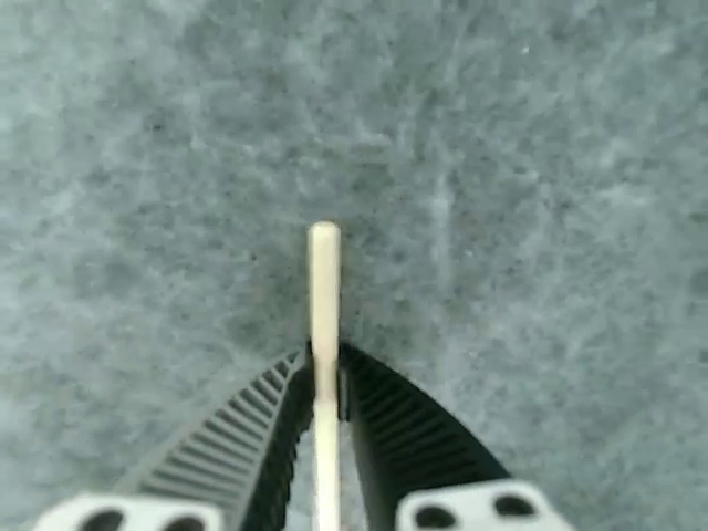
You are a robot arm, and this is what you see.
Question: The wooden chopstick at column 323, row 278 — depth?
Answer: 99 millimeters

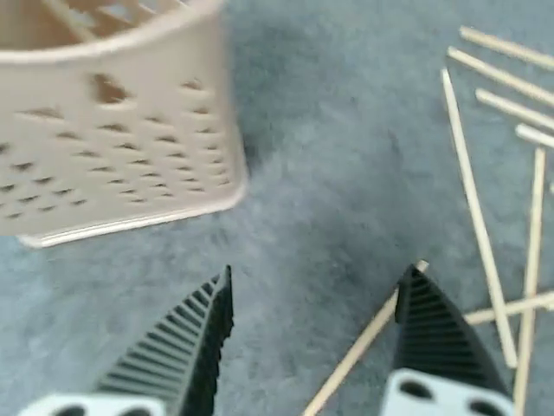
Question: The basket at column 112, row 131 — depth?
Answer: 140 millimeters

